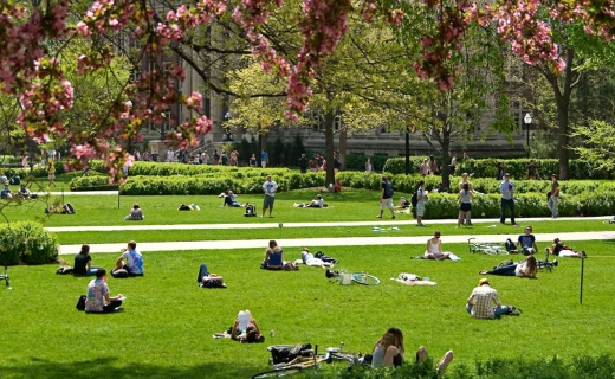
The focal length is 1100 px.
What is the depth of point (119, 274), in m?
23.12
